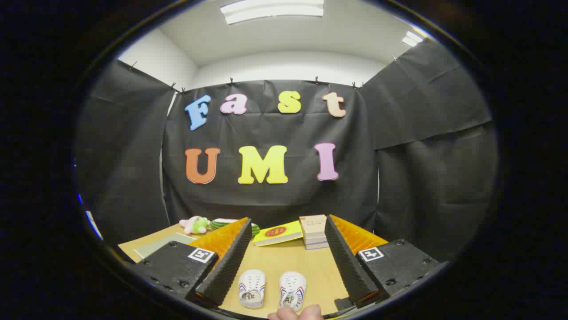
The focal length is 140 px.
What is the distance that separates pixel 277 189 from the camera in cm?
96.0

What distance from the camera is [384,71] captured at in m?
0.748

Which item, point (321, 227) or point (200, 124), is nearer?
point (321, 227)

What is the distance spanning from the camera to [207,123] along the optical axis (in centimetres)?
98.6

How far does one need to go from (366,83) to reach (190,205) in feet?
6.353

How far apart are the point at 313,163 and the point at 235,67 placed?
1527 millimetres

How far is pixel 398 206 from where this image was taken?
0.721 metres

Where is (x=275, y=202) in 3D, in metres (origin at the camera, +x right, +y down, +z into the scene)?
(-0.086, 0.316, 0.938)

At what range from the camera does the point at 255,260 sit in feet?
1.605

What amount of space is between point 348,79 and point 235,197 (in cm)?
164.6

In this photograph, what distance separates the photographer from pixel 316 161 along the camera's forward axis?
3.258ft

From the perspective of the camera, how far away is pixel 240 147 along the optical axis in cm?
99.1

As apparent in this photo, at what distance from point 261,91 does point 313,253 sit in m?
1.348

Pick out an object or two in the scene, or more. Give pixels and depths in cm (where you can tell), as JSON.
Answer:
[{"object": "yellow book", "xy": [278, 233], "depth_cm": 66.5}, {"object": "pale sheet", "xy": [162, 244]}]

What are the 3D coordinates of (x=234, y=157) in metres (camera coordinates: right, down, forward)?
(-0.381, -0.032, 0.979)

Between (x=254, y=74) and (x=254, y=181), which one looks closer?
(x=254, y=181)

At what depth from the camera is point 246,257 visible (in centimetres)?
50.1

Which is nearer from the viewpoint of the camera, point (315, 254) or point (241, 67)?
point (315, 254)
